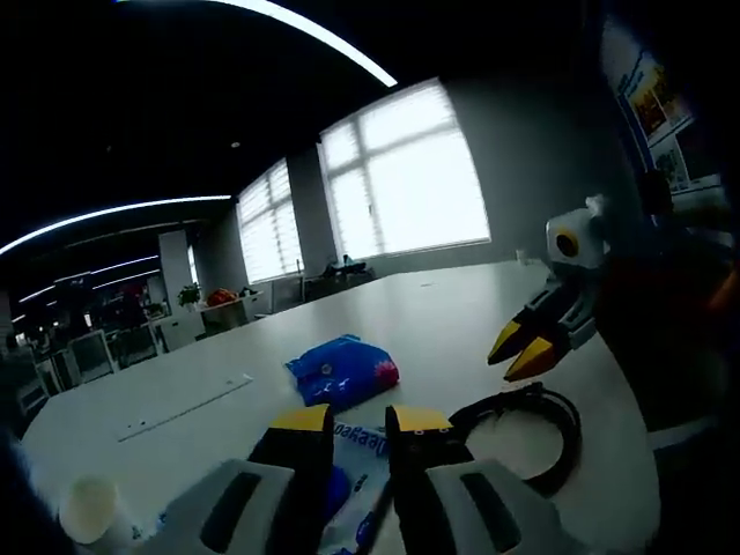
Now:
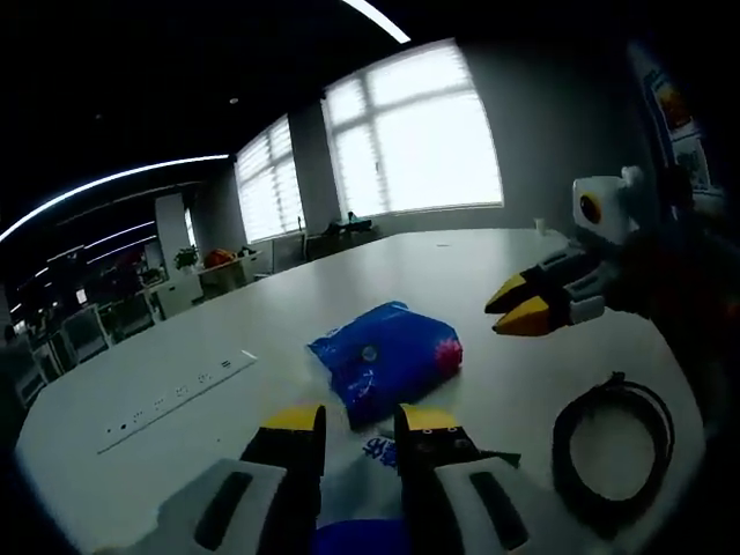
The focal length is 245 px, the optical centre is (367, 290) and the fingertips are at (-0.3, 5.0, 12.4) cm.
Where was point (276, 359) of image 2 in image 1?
[267, 379]
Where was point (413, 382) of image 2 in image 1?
[358, 390]
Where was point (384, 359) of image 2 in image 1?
[336, 373]
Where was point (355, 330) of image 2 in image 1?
[317, 352]
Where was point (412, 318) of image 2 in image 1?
[357, 345]
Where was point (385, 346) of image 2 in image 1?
[338, 364]
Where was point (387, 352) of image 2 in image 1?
[339, 368]
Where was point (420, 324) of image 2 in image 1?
[363, 349]
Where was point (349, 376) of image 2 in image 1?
[309, 384]
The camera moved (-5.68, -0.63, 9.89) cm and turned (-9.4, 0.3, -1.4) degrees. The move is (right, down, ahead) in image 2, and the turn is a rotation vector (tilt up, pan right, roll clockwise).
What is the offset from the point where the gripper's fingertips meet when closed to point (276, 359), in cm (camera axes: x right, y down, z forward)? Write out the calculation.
In image 1: (267, 379)
Lens distortion: too large to triangulate
Depth ≈ 31.6 cm
Right of the camera ≈ -12.7 cm
Down from the camera ≈ 9.6 cm
Offset = (right, down, depth) - fingertips = (-12.7, 9.6, 31.6) - (-0.3, 5.0, 12.4) = (-12.4, 4.6, 19.2) cm
Between the fingers? no
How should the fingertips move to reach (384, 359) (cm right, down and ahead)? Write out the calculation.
In image 1: (336, 373)
Lens distortion: small
Corrected for the turn = (336, 373) rotated by (9.4, -0.3, 1.4) degrees = (334, 329)
Parallax in x = 334 - 384 = -50 px
Pixels from centre = 334 - 367 = -33 px
Depth = (focal length * move right - pixels from centre * move ahead) / parallax = (245 * (-5.68) - (-33) * 9.89) / (-50) = (-1391.6 - (-326.37)) / (-50) = -1065.23 / (-50) = 21.3 cm
Right of the camera = (x - centre x) * depth / focal length = (384 - 367) * 21.3 / 245 = 1.5 cm
Down from the camera = (y - centre y) * depth / focal length = (359 - 290) * 21.3 / 245 = 6.0 cm
Offset = (right, down, depth) - fingertips = (1.5, 6.0, 21.3) - (-0.3, 5.0, 12.4) = (1.8, 1.0, 8.9) cm
Between the fingers? no
